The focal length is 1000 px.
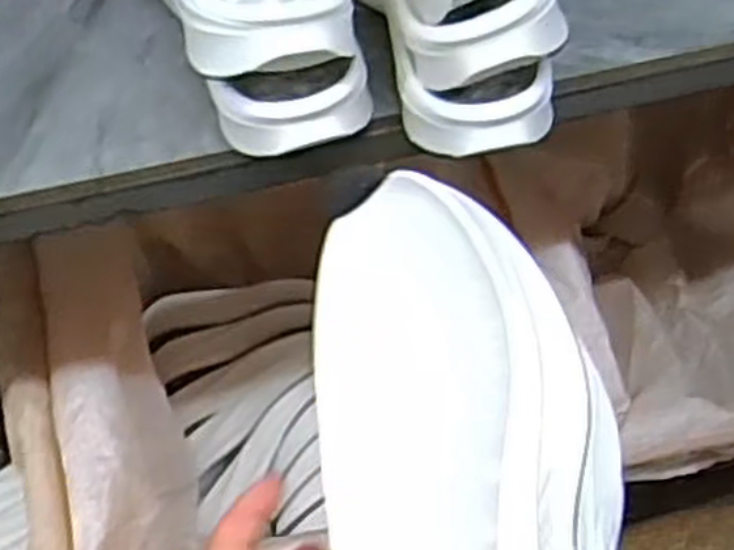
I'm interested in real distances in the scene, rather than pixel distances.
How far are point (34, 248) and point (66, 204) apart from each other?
0.441 metres

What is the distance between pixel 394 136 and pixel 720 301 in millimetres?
894

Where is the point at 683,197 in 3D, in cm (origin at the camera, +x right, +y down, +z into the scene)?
(45.6, -11.2, 140.0)

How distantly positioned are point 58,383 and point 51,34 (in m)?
0.428

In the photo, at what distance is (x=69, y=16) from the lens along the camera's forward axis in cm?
70.4

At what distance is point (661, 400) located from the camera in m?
0.962

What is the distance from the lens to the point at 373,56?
2.094 feet

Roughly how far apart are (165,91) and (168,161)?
0.061 metres

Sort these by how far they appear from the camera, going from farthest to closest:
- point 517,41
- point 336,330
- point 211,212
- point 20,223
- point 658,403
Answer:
point 211,212 > point 658,403 > point 20,223 > point 517,41 > point 336,330

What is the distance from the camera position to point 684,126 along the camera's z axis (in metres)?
1.375

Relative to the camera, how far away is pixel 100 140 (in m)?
0.636

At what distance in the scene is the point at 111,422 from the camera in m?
0.992

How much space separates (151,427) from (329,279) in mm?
733

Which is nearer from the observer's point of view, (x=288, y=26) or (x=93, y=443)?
(x=288, y=26)

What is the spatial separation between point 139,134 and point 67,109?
0.177 feet

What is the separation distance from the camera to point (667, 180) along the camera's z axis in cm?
141.0

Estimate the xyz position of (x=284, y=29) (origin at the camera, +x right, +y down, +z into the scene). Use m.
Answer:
(-0.042, -0.128, 0.529)

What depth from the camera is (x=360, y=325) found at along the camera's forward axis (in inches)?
15.58

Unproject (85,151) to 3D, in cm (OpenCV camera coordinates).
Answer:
(-16.7, -7.5, 63.2)

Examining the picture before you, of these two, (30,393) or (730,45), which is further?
(30,393)

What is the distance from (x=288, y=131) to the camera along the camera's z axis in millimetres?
574

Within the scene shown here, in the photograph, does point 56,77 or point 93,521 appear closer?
point 56,77

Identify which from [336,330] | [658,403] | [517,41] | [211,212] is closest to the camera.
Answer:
[336,330]
